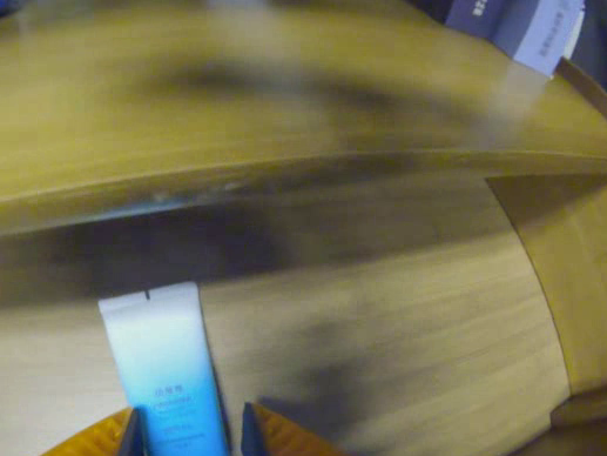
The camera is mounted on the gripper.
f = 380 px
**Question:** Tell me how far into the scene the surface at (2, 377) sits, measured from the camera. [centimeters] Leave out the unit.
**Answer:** 12.9

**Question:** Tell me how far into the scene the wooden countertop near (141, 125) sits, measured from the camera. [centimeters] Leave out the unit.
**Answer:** 8.9

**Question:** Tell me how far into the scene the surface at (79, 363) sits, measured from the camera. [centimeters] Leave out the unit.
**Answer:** 14.5

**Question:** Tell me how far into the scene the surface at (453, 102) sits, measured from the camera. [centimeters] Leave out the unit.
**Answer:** 13.0

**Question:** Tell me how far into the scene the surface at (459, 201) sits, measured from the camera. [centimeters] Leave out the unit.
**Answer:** 26.4

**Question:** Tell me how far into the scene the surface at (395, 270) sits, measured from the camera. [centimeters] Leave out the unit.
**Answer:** 21.8

